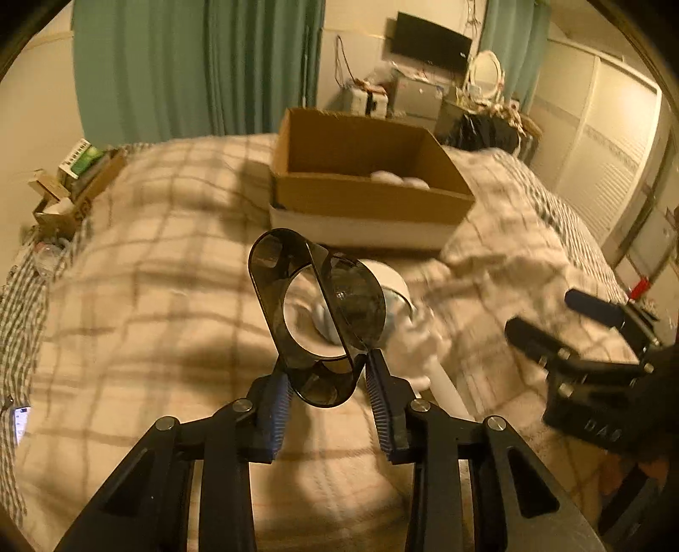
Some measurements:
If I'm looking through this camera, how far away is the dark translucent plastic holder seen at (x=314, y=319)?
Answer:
8.8 inches
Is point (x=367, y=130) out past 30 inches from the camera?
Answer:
No
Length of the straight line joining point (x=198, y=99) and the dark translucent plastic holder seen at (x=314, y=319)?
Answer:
81.6 inches
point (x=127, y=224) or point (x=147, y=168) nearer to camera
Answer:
Point (x=127, y=224)
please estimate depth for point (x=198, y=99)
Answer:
53.6 inches
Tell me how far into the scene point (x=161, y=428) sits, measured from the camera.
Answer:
2.4 inches
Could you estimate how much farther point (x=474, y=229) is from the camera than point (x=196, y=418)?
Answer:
8.6 inches
